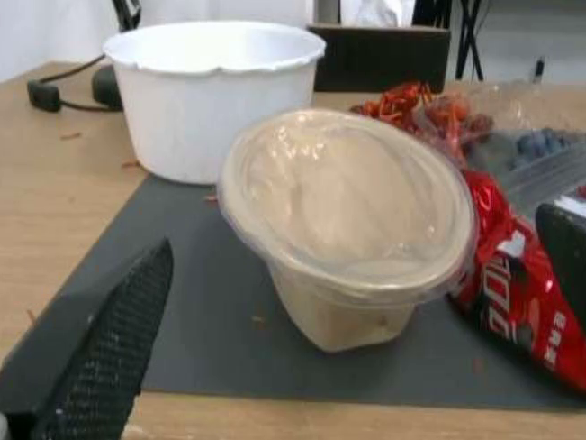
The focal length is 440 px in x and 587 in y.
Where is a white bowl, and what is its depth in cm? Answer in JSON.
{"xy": [211, 94], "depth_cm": 37.5}
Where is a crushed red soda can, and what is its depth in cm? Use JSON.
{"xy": [527, 302], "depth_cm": 23.7}
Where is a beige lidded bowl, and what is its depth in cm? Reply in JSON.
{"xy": [347, 224], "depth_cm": 27.8}
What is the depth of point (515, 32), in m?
2.75
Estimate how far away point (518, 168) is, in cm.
43.6
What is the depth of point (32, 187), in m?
0.42
